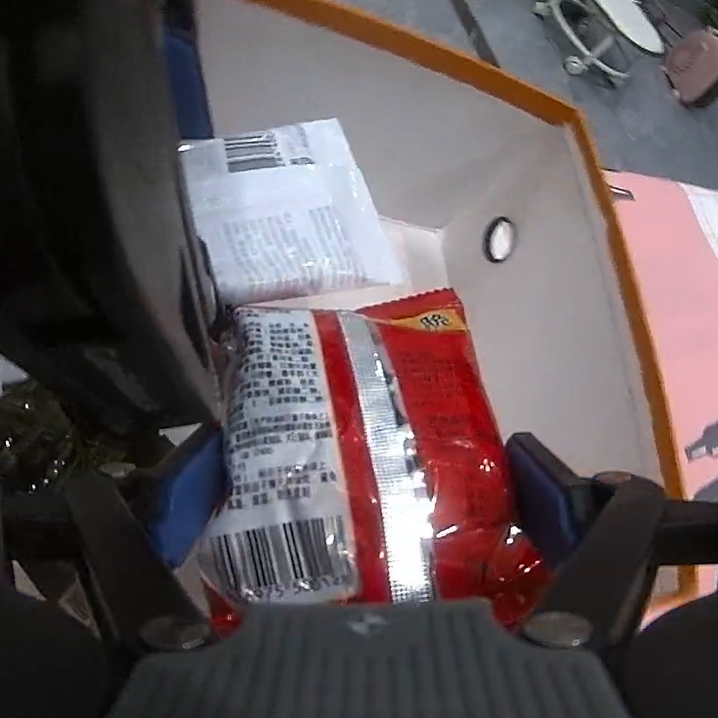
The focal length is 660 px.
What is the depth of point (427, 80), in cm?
26.5
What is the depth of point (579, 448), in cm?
25.6
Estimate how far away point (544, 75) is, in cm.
139.5
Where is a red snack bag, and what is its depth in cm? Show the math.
Pixel: (366, 450)
Edges: (225, 440), (504, 459)
Size in pixels = √((504 − 225)² + (459 − 440)²) = 280 px
True size ≈ 5.7 cm
Distance = focal length × true size / size in pixels = 660 × 5.7 / 280 = 13.4 cm
